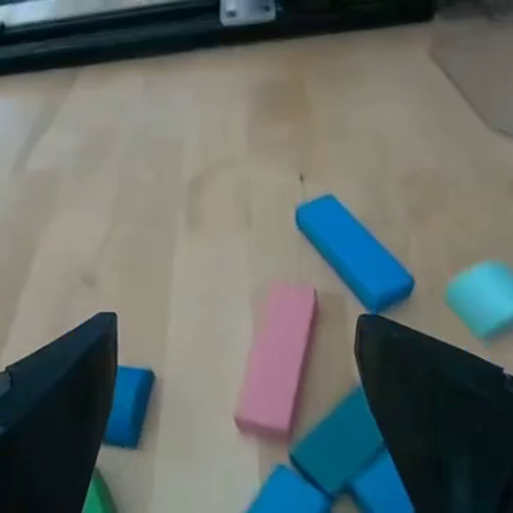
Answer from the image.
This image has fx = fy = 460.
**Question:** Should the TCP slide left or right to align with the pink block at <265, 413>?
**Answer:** Right

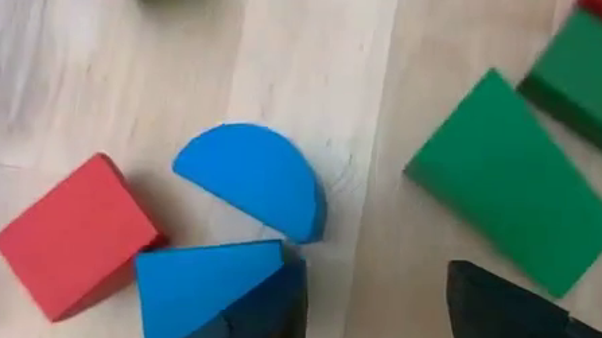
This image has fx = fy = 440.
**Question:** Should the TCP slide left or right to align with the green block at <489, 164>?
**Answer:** Right

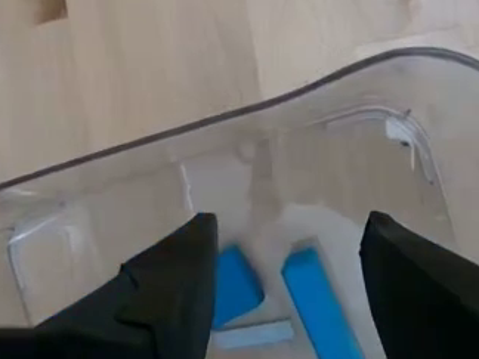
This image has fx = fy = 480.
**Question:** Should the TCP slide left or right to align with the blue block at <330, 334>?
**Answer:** Right

